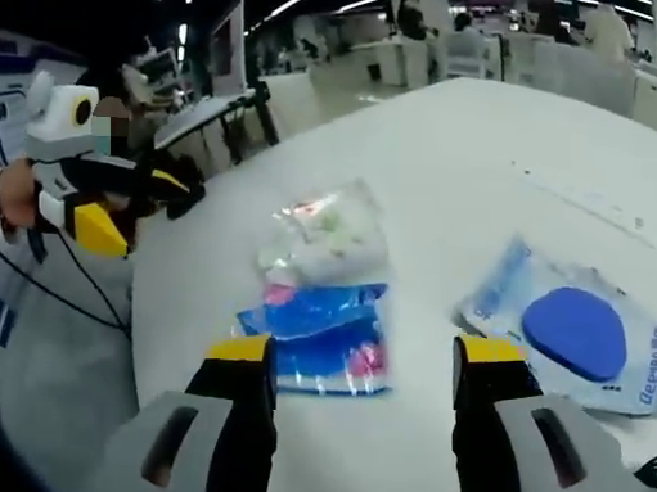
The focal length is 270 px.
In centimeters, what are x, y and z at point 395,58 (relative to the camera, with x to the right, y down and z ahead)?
(91.8, -271.4, 317.7)

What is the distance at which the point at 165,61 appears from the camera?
305.7 cm

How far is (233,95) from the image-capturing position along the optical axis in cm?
56.2

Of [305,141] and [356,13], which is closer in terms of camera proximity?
[305,141]

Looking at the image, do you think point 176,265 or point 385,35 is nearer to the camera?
point 176,265

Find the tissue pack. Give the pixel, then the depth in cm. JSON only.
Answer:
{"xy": [316, 335], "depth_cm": 21.3}

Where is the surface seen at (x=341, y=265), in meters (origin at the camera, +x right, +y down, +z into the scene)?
(0.012, 0.018, 0.255)

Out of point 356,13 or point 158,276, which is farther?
point 356,13

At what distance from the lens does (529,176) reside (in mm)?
310

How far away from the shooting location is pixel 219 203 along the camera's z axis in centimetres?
49.0

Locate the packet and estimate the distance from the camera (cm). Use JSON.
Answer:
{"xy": [576, 338], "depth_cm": 13.9}

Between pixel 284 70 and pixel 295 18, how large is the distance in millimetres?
1066

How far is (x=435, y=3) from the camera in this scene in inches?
109.78

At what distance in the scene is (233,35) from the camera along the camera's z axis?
1.575 ft

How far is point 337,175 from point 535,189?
31.3 cm

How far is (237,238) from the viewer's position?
1.272 ft

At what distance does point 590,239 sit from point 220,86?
889 mm

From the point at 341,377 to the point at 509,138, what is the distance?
1.610ft

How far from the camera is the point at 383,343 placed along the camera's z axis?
214 millimetres
